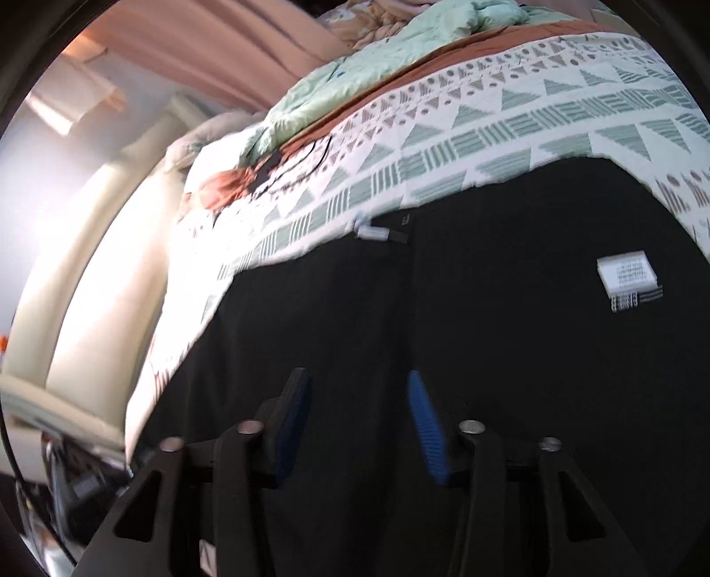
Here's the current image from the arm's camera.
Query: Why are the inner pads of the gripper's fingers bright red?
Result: They aren't red; the inner pads are blue.
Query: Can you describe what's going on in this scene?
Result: A dark two-fingered gripper is held open over a black cloth spread on a bed. The bed has a white cover with green and brown geometric patterns, a rumpled mint green blanket on its far side, and a padded cream headboard on the left. Pinkish curtains hang in the background.
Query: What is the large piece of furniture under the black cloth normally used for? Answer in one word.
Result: Sleeping
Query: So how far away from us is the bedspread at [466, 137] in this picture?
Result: 10.9 in
